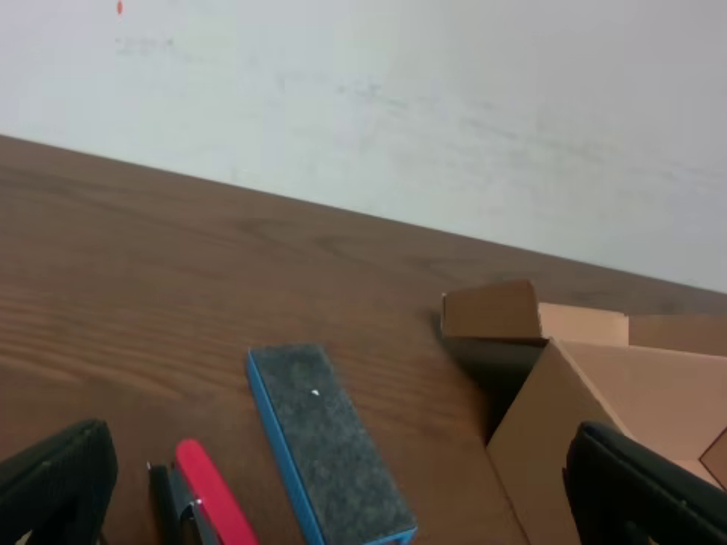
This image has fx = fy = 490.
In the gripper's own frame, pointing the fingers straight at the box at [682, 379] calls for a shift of 22.9 cm to the right and 13.3 cm down.
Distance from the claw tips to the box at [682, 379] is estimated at 32.6 cm.
